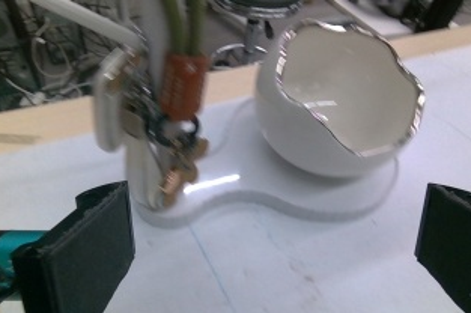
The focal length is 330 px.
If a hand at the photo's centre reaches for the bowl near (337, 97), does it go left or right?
Right
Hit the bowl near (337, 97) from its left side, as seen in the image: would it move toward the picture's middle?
No
